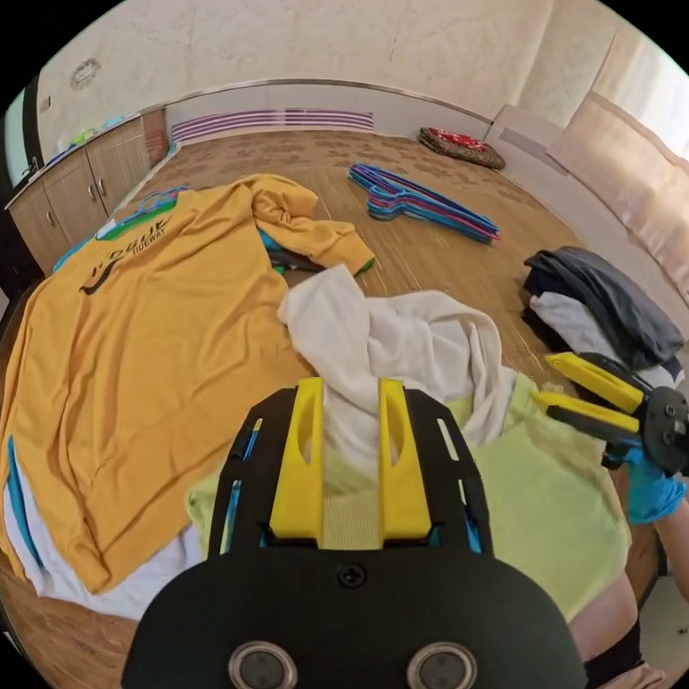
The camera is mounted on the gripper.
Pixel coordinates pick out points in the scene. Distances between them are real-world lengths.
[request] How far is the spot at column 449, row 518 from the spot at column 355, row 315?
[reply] 0.227 m.
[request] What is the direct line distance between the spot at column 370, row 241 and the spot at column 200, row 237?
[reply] 0.308 m.
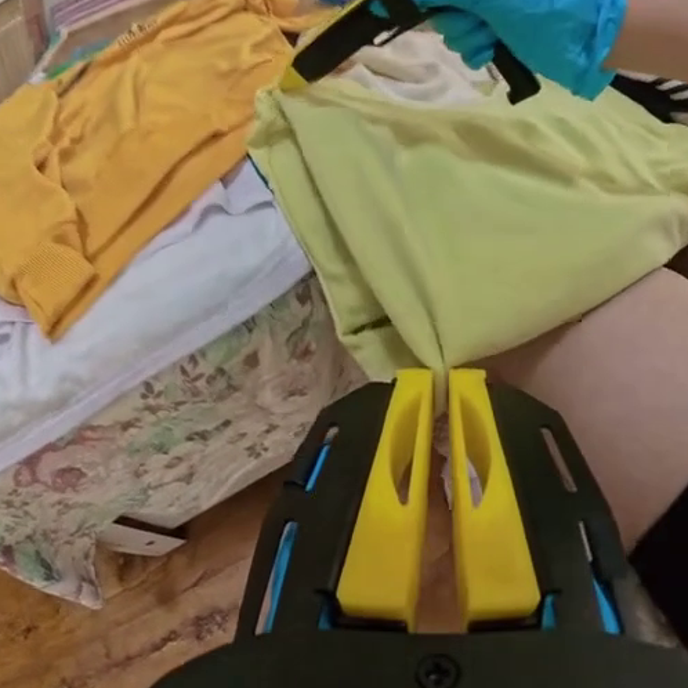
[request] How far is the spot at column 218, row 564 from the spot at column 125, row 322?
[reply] 0.588 m.
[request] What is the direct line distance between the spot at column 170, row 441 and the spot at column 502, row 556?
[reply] 0.340 m.
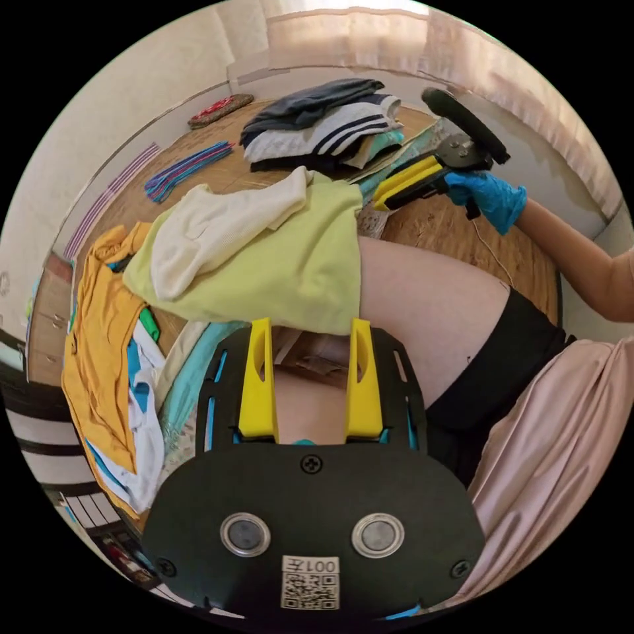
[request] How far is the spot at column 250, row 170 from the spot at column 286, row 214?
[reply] 0.346 m.
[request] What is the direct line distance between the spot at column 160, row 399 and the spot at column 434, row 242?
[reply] 1.241 m.
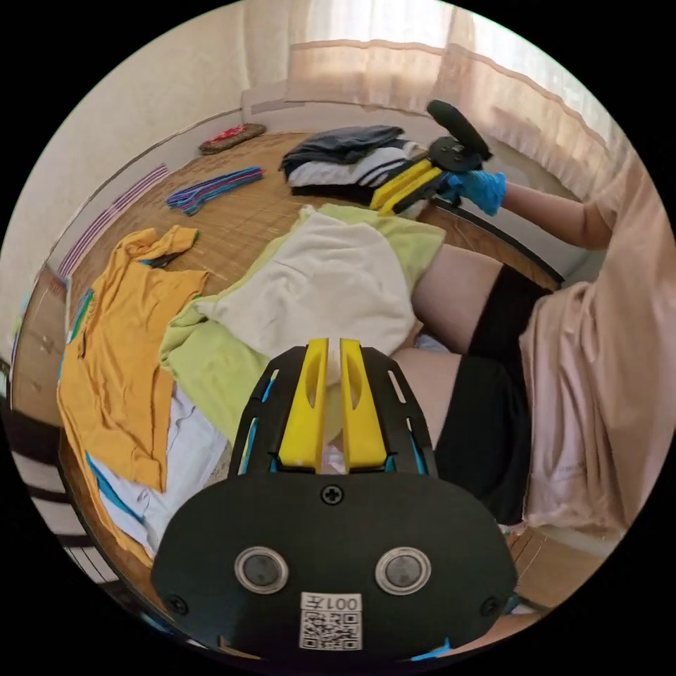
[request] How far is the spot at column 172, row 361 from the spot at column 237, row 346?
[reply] 0.114 m.
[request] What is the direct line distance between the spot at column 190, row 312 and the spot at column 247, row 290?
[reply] 0.107 m.
